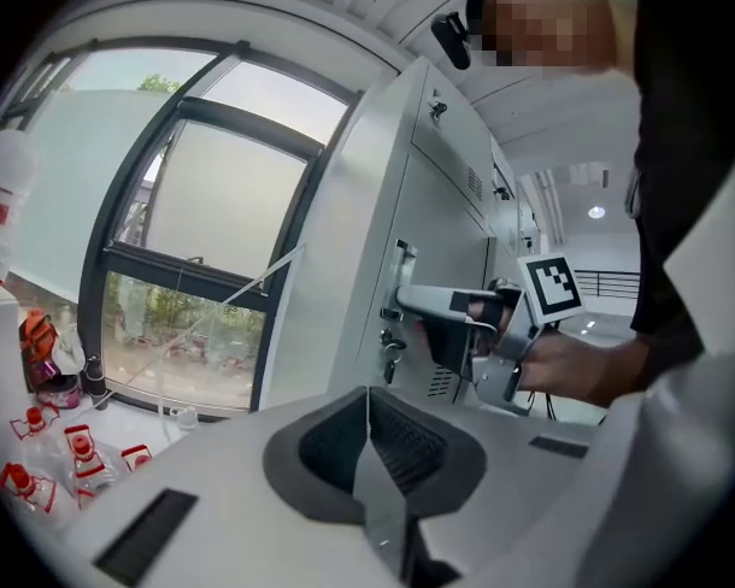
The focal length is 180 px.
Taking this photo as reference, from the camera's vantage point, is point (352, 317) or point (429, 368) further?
point (429, 368)

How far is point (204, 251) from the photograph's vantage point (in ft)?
2.347

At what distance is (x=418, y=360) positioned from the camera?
0.887 feet

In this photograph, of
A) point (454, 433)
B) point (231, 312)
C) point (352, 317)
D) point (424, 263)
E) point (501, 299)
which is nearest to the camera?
point (454, 433)

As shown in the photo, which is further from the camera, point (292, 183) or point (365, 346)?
point (292, 183)

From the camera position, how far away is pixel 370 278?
0.215 m

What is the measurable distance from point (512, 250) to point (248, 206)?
1.164 meters

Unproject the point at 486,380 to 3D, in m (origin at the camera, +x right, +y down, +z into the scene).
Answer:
(0.113, 0.081, 0.145)

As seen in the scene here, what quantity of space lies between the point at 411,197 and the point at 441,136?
0.663 feet

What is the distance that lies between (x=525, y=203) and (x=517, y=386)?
97.1cm

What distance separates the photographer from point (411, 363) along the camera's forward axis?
0.859 ft

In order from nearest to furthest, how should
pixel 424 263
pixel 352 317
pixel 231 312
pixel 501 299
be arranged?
1. pixel 501 299
2. pixel 352 317
3. pixel 424 263
4. pixel 231 312

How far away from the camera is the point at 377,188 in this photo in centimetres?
22.0

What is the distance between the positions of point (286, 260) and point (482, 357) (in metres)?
0.563

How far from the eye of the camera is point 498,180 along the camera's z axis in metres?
0.449

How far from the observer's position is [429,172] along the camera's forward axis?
10.46 inches

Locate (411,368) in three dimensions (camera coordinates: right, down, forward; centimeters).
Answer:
(6.8, 11.4, 26.3)

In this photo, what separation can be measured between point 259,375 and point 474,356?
87.9 centimetres

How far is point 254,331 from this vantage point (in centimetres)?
81.5

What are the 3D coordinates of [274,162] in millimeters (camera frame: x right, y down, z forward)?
(-506, -723, 800)

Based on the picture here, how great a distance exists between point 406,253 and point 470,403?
1.410ft

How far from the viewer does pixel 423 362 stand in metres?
0.277

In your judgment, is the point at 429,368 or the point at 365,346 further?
the point at 429,368
